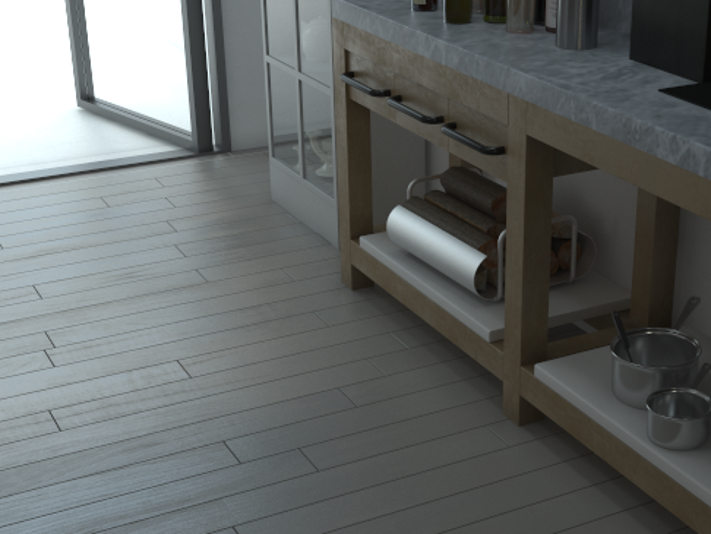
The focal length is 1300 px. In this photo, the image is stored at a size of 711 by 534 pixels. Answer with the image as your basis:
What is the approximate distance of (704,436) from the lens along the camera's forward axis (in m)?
2.89

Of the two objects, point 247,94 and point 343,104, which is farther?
point 247,94

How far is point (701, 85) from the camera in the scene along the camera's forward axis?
116 inches

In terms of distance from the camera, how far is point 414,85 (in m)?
3.68

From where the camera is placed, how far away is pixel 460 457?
131 inches

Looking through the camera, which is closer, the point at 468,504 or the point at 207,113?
the point at 468,504

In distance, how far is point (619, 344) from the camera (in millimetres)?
3177

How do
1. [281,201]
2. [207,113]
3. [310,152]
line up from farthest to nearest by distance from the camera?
[310,152] → [207,113] → [281,201]

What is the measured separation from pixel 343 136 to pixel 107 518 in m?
1.56

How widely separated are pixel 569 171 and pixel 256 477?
112 cm

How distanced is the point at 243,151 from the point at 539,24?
8.07ft

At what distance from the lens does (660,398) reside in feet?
9.78

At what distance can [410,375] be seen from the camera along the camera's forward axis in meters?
3.77

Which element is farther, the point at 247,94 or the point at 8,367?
the point at 247,94

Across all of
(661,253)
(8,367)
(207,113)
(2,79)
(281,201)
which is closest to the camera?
(661,253)

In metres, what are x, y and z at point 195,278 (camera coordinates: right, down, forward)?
(-0.54, 0.04, 4.49)

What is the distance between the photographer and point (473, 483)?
126 inches

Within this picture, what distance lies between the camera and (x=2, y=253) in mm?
4759

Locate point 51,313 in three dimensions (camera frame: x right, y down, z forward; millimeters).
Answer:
(-967, 152, 4252)

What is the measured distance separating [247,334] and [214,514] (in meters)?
1.01

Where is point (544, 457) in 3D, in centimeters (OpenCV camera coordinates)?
(49, 49, 331)

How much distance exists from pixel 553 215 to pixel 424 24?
67cm

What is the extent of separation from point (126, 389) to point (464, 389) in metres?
0.96
